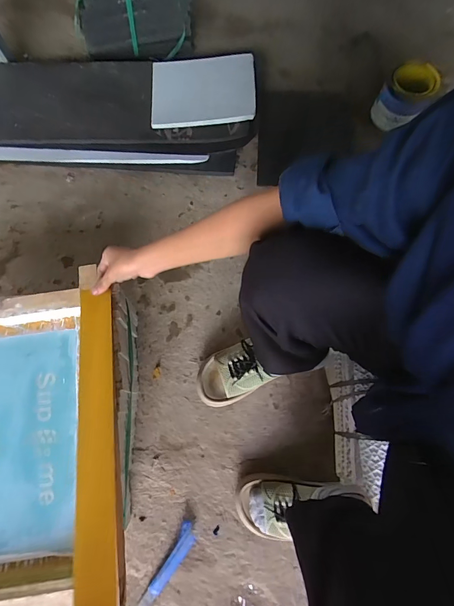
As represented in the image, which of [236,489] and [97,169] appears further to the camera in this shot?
[97,169]

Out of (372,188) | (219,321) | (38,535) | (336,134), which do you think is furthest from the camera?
(336,134)

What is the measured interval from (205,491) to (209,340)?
296 millimetres

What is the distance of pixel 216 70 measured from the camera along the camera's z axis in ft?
2.864

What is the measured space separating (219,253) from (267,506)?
45.5 cm

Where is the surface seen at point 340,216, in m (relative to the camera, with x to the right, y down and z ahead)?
(0.103, -0.079, 0.311)

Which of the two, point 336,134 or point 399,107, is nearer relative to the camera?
point 399,107

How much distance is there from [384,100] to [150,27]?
2.099ft

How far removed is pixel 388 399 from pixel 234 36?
1.072 m

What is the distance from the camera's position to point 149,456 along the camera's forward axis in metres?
0.648

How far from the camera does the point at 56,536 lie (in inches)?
18.82

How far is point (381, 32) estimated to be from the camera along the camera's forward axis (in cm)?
103.1

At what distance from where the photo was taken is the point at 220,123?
32.14 inches

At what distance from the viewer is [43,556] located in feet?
1.552

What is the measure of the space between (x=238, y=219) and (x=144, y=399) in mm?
465

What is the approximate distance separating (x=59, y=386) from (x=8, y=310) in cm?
15.5

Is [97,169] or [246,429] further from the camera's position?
[97,169]

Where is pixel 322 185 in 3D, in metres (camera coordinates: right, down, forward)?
(0.087, -0.107, 0.311)

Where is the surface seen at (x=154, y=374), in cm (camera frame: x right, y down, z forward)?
(-15.6, 15.1, 69.7)

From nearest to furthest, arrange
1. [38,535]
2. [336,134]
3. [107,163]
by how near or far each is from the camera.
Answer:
[38,535] → [107,163] → [336,134]

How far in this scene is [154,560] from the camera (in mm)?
590

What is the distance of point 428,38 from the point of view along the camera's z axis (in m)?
1.036

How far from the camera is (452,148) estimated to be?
0.239 m
